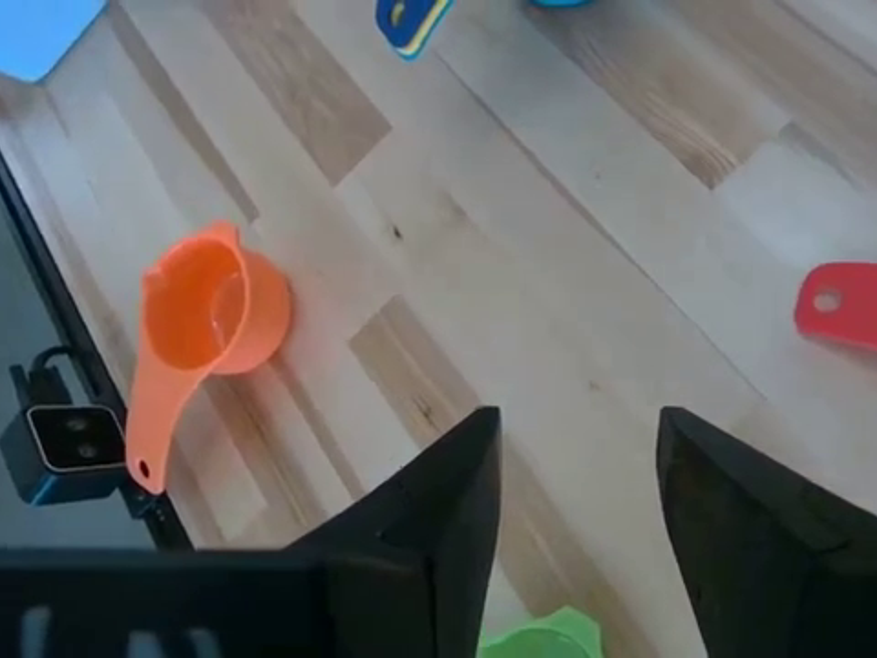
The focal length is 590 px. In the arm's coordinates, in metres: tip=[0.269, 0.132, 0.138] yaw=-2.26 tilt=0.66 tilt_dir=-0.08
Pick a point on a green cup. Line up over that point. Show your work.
Green cup: pixel (574, 627)
Going straight down, the gripper lands at: (697, 433)
Gap right in the image ≈ -0.046 m
Gap up in the image ≈ -0.074 m
Image right, in the arm's axes = (cos(yaw), sin(yaw)) = (cos(-2.26), sin(-2.26)) = (-0.636, -0.772)
Image up, in the arm's axes = (-sin(yaw), cos(yaw)) = (0.772, -0.636)
Move = gap right * image right + gap up * image up = -0.046 * (-0.636, -0.772) + (-0.074) * (0.772, -0.636) = (-0.028, 0.083) m
Goal = tip + move = (0.269, 0.132) + (-0.028, 0.083) = (0.241, 0.215) m
Length of the move = sqrt((-0.028)^2 + 0.083^2) = 0.088 m
Lined up to begin with (within 0.02 m)? 0.088 >= 0.02, so no
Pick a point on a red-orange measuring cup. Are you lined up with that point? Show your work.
Red-orange measuring cup: pixel (216, 302)
Going straight down, the gripper lands at: (697, 433)
Gap right in the image ≈ -0.249 m
Gap up in the image ≈ 0.069 m
Image right, in the arm's axes = (cos(yaw), sin(yaw)) = (cos(-2.26), sin(-2.26)) = (-0.636, -0.772)
Image up, in the arm's axes = (-sin(yaw), cos(yaw)) = (0.772, -0.636)
Move = gap right * image right + gap up * image up = -0.249 * (-0.636, -0.772) + 0.069 * (0.772, -0.636) = (0.212, 0.148) m
Goal = tip + move = (0.269, 0.132) + (0.212, 0.148) = (0.481, 0.280) m
Length of the move = sqrt(0.212^2 + 0.148^2) = 0.259 m
Lined up (within 0.02 m)? 0.259 >= 0.02, so no
